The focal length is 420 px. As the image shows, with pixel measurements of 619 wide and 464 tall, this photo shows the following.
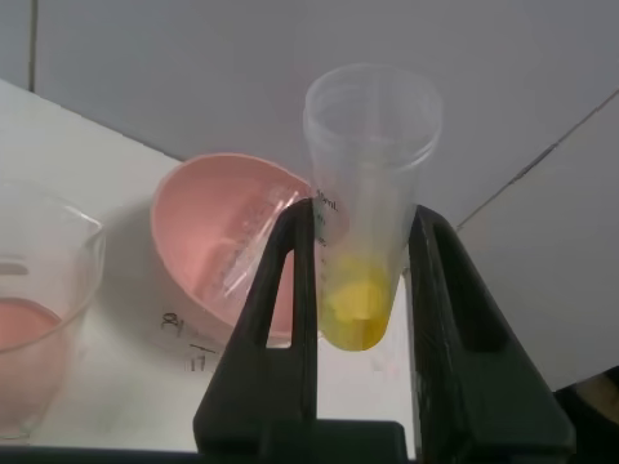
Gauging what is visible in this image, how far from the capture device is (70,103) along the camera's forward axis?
0.357 meters

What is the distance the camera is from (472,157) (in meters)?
0.361

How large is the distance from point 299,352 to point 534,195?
0.377m

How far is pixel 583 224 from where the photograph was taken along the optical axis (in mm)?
405

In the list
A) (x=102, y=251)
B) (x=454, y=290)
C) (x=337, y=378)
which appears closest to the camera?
(x=454, y=290)

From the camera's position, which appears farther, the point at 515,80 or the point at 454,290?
the point at 515,80

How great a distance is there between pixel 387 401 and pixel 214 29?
314mm

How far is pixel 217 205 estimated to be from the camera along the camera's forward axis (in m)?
0.324

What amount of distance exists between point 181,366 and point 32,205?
0.131m

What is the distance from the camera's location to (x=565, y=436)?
6.2 centimetres

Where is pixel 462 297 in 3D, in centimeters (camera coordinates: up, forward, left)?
(-1.4, 9.1, -3.4)

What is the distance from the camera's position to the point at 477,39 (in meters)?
0.291

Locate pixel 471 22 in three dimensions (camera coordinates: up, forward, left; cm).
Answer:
(14.4, 28.3, -11.1)

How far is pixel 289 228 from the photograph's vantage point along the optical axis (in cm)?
11.8

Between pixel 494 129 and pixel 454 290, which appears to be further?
pixel 494 129

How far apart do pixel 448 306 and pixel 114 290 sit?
0.844ft

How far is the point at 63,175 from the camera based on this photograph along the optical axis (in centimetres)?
32.1

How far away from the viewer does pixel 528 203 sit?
0.392 m

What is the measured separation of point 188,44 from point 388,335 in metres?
0.293

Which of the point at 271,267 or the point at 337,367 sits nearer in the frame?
the point at 271,267

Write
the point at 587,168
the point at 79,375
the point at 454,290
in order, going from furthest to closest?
the point at 587,168
the point at 79,375
the point at 454,290

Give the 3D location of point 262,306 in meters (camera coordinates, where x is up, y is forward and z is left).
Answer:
(-0.016, 0.091, 0.010)

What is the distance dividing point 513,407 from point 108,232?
1.000ft
